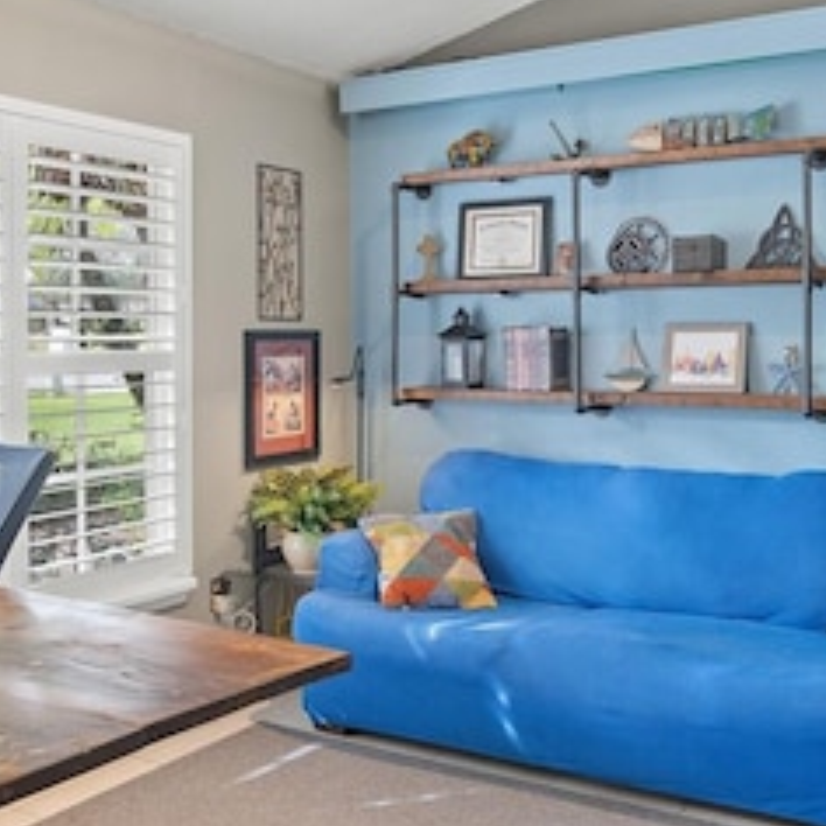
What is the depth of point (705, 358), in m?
4.03
